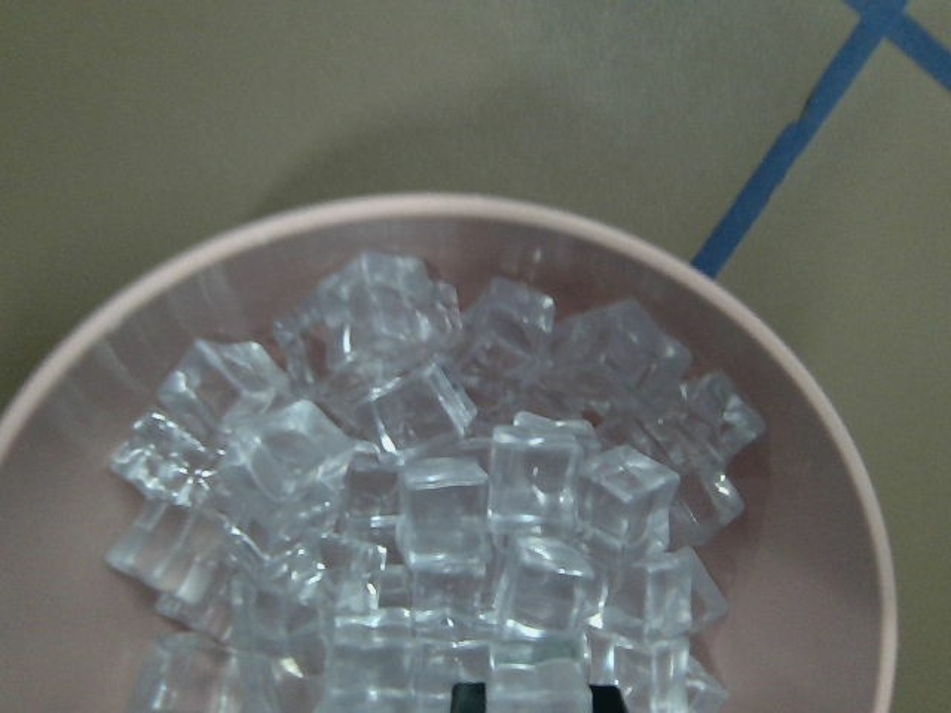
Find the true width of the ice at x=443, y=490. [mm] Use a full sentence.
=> A grasp on the ice at x=443, y=490 requires a jaw opening of about 22 mm.
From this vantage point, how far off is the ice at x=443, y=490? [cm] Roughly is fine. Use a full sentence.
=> Along the camera's viewing axis, the ice at x=443, y=490 is 17 cm out.
